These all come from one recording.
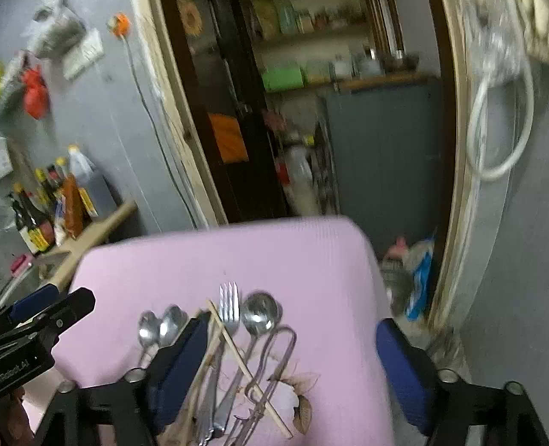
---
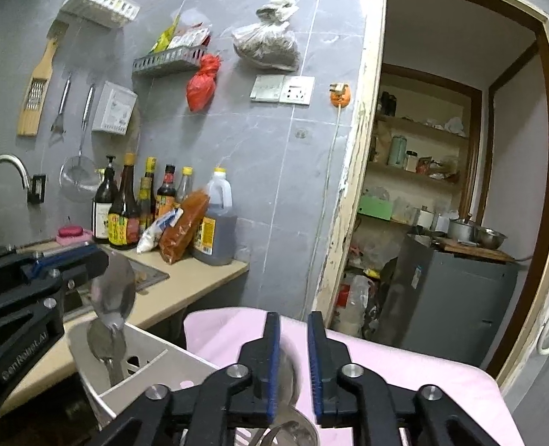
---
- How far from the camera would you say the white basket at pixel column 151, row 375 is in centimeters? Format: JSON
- {"value_cm": 14.8}
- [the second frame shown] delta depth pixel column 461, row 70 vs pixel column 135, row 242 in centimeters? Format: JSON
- {"value_cm": 70.6}
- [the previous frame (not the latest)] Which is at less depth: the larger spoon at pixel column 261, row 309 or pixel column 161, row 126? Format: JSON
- {"value": "larger spoon at pixel column 261, row 309"}
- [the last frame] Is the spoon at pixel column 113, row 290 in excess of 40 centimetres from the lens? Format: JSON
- {"value": false}
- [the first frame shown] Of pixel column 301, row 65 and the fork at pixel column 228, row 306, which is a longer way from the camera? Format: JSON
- {"value": "pixel column 301, row 65"}
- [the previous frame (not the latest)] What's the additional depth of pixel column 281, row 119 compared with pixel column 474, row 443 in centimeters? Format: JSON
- {"value_cm": 131.5}
